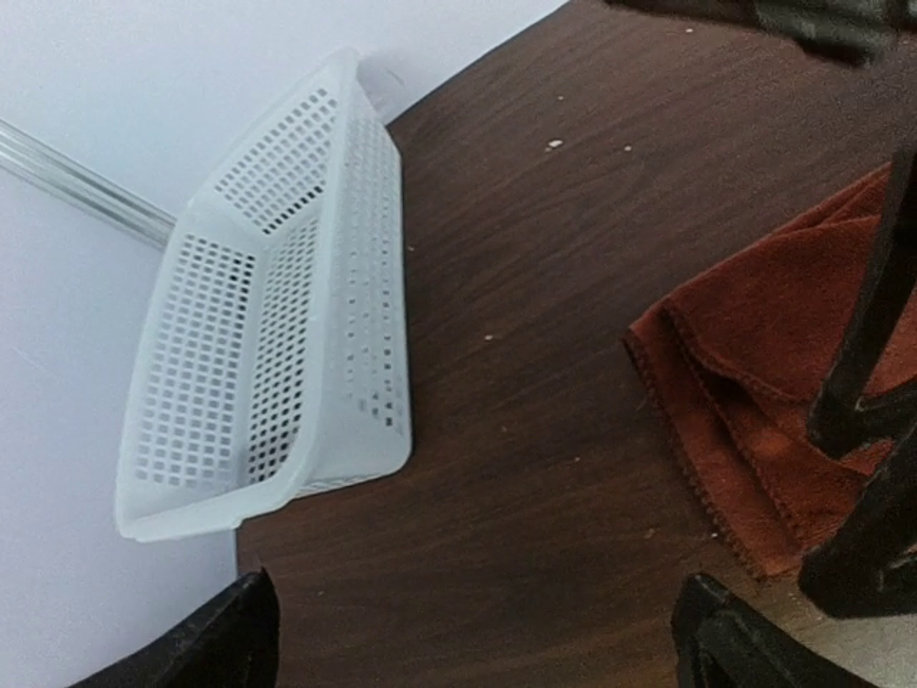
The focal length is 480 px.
Counting only the direction the gripper points, the white perforated basket @ 268,400 is ahead of the jaw tips by 268 mm.
To line the gripper up with the cloth @ 734,351, it needs to move 112 mm to the right.
For alignment with the white perforated basket @ 268,400, the direction of travel is left.
Along the tool axis, the cloth @ 734,351 sits beyond the tool tip by 111 mm.
